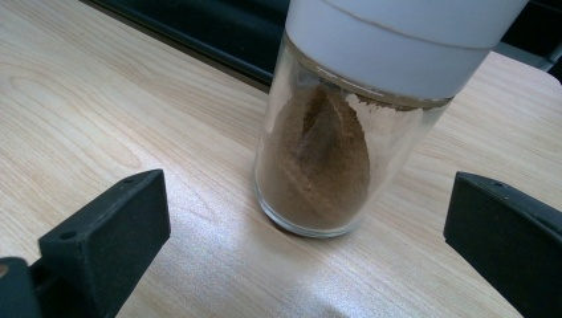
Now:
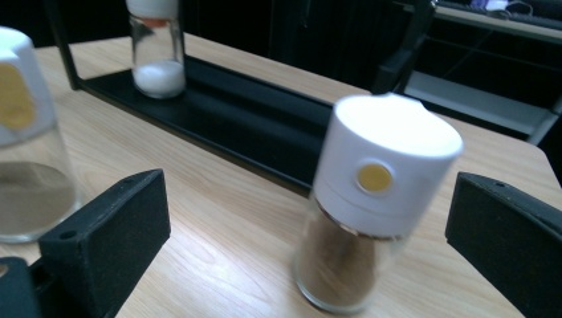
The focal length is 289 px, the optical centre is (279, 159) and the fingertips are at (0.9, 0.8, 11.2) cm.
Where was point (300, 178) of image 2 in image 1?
[270, 71]
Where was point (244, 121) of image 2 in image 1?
[208, 7]
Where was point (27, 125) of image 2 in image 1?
out of view
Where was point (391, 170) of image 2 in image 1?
out of view
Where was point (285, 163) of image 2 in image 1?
[255, 56]
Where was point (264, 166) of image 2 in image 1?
[228, 55]
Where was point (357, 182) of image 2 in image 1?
out of view
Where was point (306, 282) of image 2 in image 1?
[269, 197]
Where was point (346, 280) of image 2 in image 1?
[328, 192]
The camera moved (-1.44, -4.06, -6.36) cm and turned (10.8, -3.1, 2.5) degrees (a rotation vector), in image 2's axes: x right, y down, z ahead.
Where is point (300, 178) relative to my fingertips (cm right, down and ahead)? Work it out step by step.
In image 1: (270, 71)
Lens distortion: small
Corrected for the turn = (270, 71) rotated by (-10.8, 3.1, -2.5) degrees = (283, 128)
Shift in y = 128 - 178 = -50 px
Pixels from centre = 128 - 159 = -31 px
Depth = (focal length * move down - pixels from centre * move ahead) / shift = (289 * (-4.06) - (-31) * (-6.36)) / (-50) = (-1173.34 - 197.16) / (-50) = -1370.5 / (-50) = 27.4 cm
Right of the camera = (x - centre x) * depth / focal length = (300 - 279) * 27.4 / 289 = 2.0 cm
Down from the camera = (y - centre y) * depth / focal length = (178 - 159) * 27.4 / 289 = 1.8 cm
From the fingertips = (right, down, depth) - fingertips = (2.0, 1.8, 27.4) - (0.9, 0.8, 11.2) = (1.1, 1.0, 16.2) cm
Between the fingers? no
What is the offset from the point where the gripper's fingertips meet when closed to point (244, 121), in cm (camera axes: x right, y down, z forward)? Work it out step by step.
In image 1: (208, 7)
Lens distortion: small
Corrected for the turn = (208, 7) rotated by (-10.8, 3.1, -2.5) degrees = (224, 75)
Shift in y = 75 - 121 = -46 px
Pixels from centre = 75 - 159 = -84 px
Depth = (focal length * move down - pixels from centre * move ahead) / shift = (289 * (-4.06) - (-84) * (-6.36)) / (-46) = (-1173.34 - 534.24) / (-46) = -1707.58 / (-46) = 37.1 cm
Right of the camera = (x - centre x) * depth / focal length = (244 - 279) * 37.1 / 289 = -4.5 cm
Down from the camera = (y - centre y) * depth / focal length = (121 - 159) * 37.1 / 289 = -4.9 cm
From the fingertips = (right, down, depth) - fingertips = (-4.5, -4.9, 37.1) - (0.9, 0.8, 11.2) = (-5.4, -5.7, 25.9) cm
Between the fingers? no
